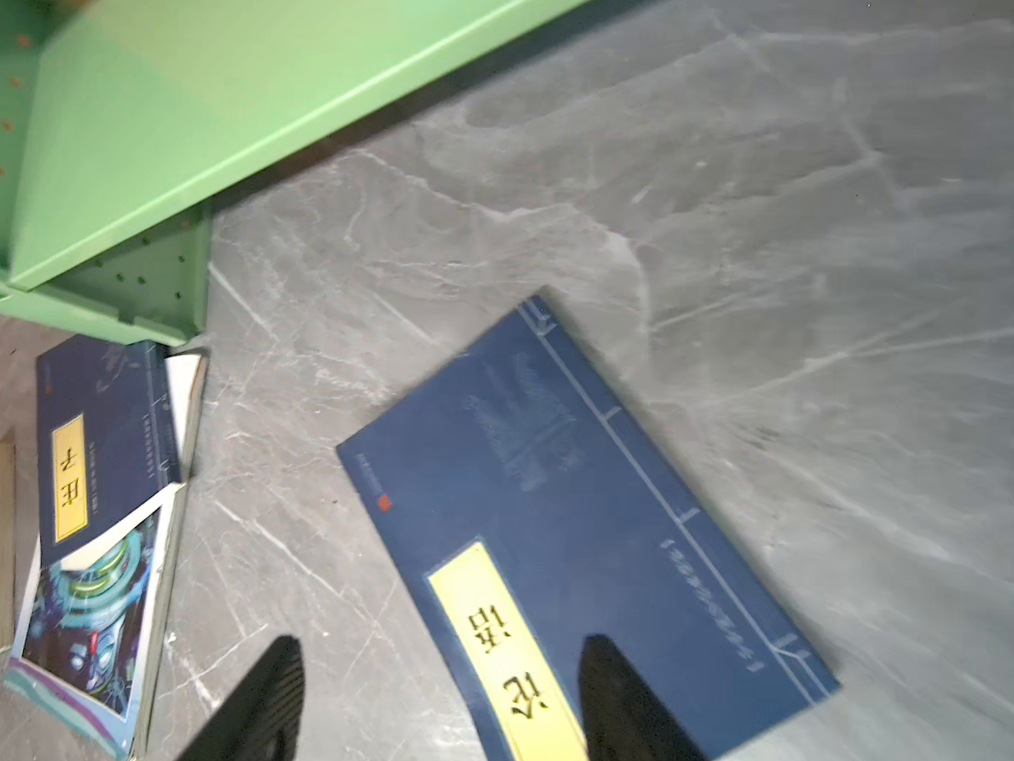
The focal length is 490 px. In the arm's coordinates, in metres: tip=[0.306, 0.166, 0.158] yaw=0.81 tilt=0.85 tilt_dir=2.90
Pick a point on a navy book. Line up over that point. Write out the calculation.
Navy book: pixel (549, 535)
Going straight down, the gripper lands at: (588, 578)
Error right in the picture ~ -0.016 m
Error up in the picture ~ 0.017 m
Picture right, in the arm's axes = (cos(yaw), sin(yaw)) = (cos(0.81), sin(0.81)) = (0.689, 0.724)
Picture up, in the arm's axes = (-sin(yaw), cos(yaw)) = (-0.724, 0.689)
Move = error right * picture right + error up * picture up = -0.016 * (0.689, 0.724) + 0.017 * (-0.724, 0.689) = (-0.023, 0.000) m
Target = tip + move = (0.306, 0.166) + (-0.023, 0.000) = (0.283, 0.166) m
Distance to move = sqrt((-0.023)**2 + 0.000**2) = 0.023 m
Lined up already (within 0.02 m)? 0.023 >= 0.02, so no
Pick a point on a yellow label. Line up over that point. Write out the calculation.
Yellow label: pixel (534, 712)
Going straight down, the gripper lands at: (588, 578)
Error right in the picture ~ -0.025 m
Error up in the picture ~ -0.052 m
Picture right, in the arm's axes = (cos(yaw), sin(yaw)) = (cos(0.81), sin(0.81)) = (0.689, 0.724)
Picture up, in the arm's axes = (-sin(yaw), cos(yaw)) = (-0.724, 0.689)
Move = error right * picture right + error up * picture up = -0.025 * (0.689, 0.724) + (-0.052) * (-0.724, 0.689) = (0.020, -0.054) m
Target = tip + move = (0.306, 0.166) + (0.020, -0.054) = (0.326, 0.112) m
Distance to move = sqrt(0.020**2 + (-0.054)**2) = 0.058 m
Lined up already (within 0.02 m)? 0.058 >= 0.02, so no
